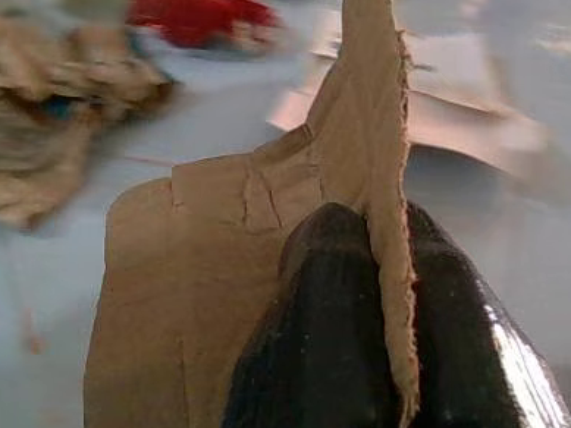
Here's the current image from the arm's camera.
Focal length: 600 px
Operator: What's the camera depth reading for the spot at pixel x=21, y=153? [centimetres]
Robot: 22.2 cm
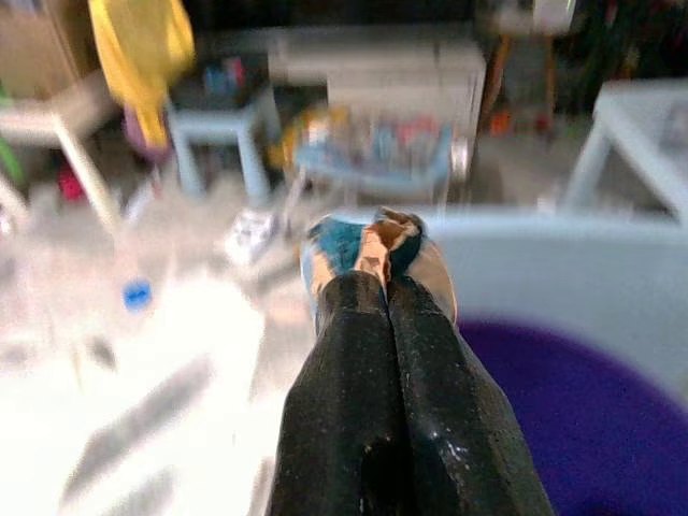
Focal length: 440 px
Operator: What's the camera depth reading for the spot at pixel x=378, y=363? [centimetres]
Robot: 6.4 cm
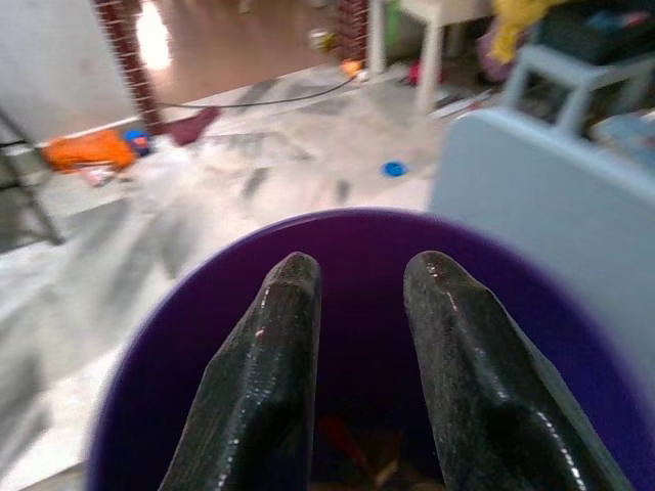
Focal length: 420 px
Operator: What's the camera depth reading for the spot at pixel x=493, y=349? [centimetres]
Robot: 6.3 cm
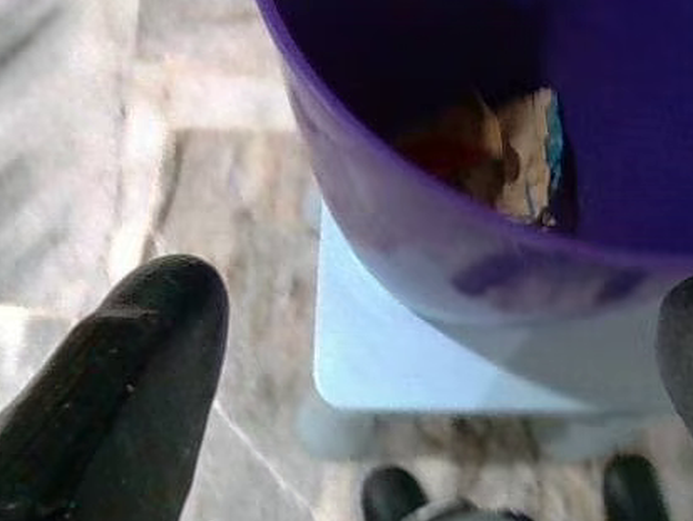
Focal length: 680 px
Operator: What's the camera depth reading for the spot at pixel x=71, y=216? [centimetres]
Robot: 74.8 cm
